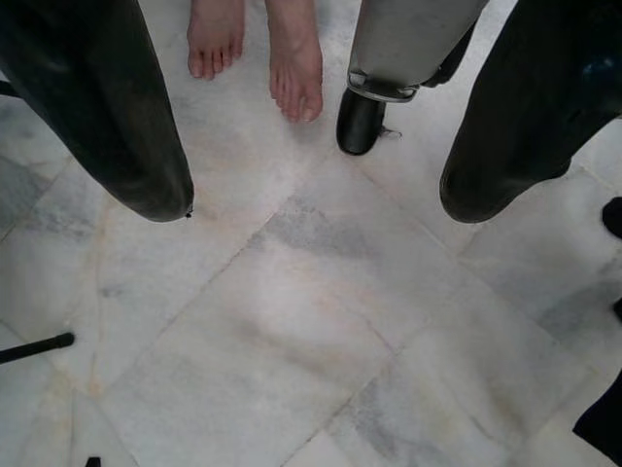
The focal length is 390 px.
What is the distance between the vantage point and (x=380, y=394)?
2.170 ft

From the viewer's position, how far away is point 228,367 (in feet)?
2.21

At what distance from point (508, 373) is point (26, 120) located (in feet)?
3.02

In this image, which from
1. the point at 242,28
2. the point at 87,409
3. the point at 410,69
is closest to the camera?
the point at 410,69

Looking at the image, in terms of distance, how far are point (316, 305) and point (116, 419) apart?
0.41 m

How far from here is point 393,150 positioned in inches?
24.53

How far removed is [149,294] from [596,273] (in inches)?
29.65

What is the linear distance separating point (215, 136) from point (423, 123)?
0.34 metres

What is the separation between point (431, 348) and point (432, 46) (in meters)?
0.53

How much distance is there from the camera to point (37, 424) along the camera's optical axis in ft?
2.28

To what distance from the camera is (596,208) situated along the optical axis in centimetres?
62.5

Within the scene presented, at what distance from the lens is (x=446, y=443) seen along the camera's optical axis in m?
0.66

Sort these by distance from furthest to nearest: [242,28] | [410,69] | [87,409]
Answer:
[87,409] → [242,28] → [410,69]

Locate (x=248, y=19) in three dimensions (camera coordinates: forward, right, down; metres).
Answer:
(0.616, -0.100, -0.350)

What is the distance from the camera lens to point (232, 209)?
0.64 metres

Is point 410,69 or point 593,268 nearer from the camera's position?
point 410,69

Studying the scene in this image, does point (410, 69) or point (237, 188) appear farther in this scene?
point (237, 188)

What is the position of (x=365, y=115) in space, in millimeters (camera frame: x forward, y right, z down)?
(580, 81, -186)

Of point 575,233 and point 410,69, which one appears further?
point 575,233

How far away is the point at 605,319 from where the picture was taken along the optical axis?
64.6 centimetres

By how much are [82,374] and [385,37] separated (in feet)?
2.40

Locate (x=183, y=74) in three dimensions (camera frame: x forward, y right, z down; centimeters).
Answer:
(62.9, -20.8, -26.9)

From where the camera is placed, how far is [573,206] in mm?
625
